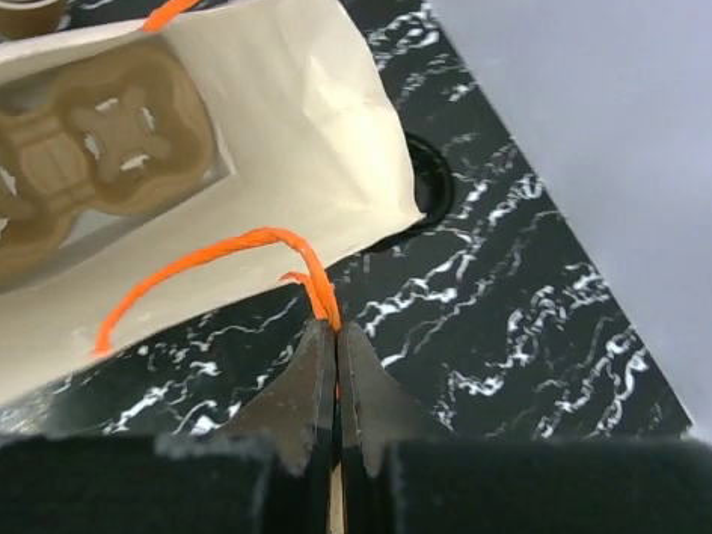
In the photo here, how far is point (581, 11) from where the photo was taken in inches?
20.29

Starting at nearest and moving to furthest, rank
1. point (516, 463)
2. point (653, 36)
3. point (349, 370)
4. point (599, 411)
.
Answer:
point (516, 463)
point (349, 370)
point (653, 36)
point (599, 411)

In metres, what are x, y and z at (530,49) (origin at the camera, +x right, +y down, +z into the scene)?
(0.171, -0.214, 0.578)

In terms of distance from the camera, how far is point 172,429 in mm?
480

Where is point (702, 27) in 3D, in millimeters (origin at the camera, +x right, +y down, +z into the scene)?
(267, -185, 454)

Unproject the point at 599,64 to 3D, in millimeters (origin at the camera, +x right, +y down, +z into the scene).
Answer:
(221, -185, 535)

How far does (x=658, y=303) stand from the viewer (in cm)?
67.0

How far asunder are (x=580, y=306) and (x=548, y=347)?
0.068 m

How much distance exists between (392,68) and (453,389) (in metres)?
0.333

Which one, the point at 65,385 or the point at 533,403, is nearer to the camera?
the point at 65,385

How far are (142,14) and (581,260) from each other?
1.742 feet

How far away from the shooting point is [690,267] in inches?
23.96

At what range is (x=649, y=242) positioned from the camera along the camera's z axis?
62.4 cm

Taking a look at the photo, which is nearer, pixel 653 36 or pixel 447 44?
pixel 653 36

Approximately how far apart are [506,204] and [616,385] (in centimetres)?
25.6

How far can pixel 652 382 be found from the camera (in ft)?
2.387

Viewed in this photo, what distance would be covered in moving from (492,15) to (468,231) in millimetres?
217

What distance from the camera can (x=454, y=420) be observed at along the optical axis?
1.962 feet

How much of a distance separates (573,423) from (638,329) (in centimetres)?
14.9

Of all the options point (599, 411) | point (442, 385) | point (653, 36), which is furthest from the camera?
point (599, 411)

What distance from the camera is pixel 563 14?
529 millimetres

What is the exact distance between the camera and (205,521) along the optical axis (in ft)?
0.118

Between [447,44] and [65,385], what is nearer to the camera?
[65,385]
